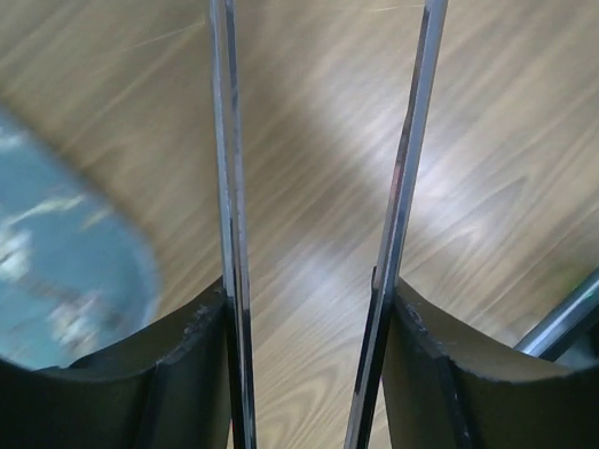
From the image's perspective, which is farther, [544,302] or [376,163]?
[544,302]

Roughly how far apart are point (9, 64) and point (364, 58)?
176 millimetres

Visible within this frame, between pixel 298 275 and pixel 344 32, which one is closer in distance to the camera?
pixel 344 32

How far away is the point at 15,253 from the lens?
0.233 meters

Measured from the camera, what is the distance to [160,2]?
222 mm

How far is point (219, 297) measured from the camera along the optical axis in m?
0.118

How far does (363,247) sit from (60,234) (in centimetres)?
16.0

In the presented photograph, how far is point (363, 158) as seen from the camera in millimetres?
242

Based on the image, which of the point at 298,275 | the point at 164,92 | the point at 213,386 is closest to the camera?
the point at 213,386

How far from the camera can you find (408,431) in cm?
9.9

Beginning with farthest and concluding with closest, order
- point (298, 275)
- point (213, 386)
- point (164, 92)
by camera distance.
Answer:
point (298, 275) → point (164, 92) → point (213, 386)

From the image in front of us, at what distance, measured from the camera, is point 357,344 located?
0.261 m

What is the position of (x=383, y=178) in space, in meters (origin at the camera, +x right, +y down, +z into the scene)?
(0.046, -0.025, 0.244)

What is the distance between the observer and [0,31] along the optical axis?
219 mm

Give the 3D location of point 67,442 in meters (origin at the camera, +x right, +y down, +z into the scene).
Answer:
(-0.026, 0.025, 0.051)

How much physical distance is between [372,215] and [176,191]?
0.349 ft

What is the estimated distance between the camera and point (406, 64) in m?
0.235

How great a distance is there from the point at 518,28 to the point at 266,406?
0.835 feet

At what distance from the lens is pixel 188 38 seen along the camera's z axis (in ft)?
0.740

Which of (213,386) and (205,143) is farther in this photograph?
(205,143)

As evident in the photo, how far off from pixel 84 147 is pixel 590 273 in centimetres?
29.7

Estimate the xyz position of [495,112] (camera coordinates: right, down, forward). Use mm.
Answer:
(108, -62, 242)

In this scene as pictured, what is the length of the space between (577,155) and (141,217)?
0.808ft
